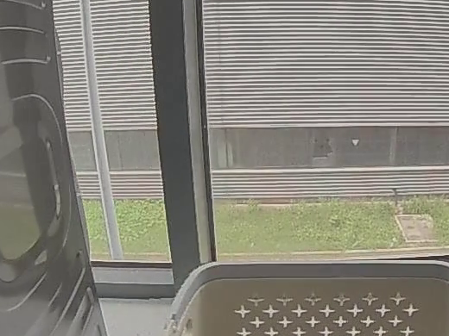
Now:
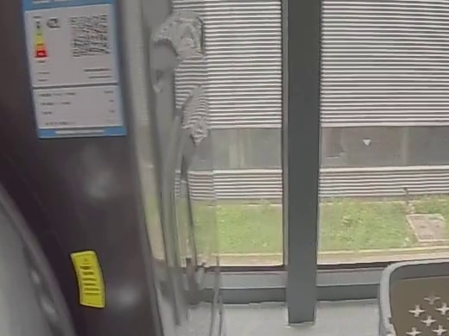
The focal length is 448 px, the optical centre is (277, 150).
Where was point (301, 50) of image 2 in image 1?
[167, 52]
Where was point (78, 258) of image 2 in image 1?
out of view
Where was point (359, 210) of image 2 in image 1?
[256, 209]
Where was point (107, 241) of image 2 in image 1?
out of view
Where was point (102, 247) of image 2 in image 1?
out of view
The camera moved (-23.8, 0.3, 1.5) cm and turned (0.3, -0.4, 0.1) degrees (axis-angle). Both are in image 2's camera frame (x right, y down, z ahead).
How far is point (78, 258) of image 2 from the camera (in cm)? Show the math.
Match in image 1: out of view, so can't triangulate
Depth ~ 32.9 cm
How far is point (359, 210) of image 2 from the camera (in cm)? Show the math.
Match in image 1: (256, 209)
Lens distortion: small
Corrected for the turn = (256, 209) rotated by (-0.3, 0.4, -0.1) degrees = (259, 211)
Disparity in x = 259 - 359 = -100 px
Pixels from centre = 259 - 277 = -18 px
Depth = (focal length * move right - pixels from centre * move ahead) / disparity = (448 * (-23.8) - (-18) * 1.5) / (-100) = (-10662.4 - (-27)) / (-100) = -10635.4 / (-100) = 106.4 cm
